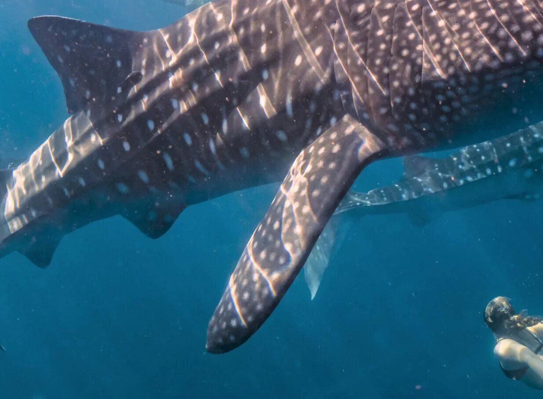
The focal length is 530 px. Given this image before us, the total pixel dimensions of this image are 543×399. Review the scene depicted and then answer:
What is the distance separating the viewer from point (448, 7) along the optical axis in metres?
3.44

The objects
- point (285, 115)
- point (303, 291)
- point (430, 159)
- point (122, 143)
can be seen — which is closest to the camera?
point (285, 115)

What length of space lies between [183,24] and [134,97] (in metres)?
0.77

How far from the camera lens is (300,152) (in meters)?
4.28

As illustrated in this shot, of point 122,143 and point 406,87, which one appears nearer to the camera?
point 406,87

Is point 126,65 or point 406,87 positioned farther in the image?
point 126,65

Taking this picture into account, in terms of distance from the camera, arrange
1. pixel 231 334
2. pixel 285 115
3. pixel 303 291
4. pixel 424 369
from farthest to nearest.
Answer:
pixel 303 291
pixel 424 369
pixel 285 115
pixel 231 334

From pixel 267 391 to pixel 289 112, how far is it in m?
13.3

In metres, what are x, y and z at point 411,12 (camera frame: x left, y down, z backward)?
(-0.99, -1.32, -3.59)

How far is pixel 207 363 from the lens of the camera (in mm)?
17268

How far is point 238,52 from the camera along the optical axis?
4.23m

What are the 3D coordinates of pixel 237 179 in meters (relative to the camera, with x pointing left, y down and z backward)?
(0.31, -0.19, -4.99)

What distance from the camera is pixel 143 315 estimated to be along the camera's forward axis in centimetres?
2033

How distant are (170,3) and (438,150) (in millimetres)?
16925

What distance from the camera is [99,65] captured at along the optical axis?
4826 mm

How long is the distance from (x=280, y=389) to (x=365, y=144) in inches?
535

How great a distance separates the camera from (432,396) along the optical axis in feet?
47.4

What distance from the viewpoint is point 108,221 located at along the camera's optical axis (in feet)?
89.6

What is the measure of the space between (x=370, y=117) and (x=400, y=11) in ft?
2.57

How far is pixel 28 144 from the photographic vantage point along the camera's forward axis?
1473 inches

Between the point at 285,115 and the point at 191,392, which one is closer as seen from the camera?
the point at 285,115

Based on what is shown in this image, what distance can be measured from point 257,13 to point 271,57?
40 centimetres

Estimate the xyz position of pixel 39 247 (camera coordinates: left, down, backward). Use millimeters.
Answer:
(2608, 536, -6309)
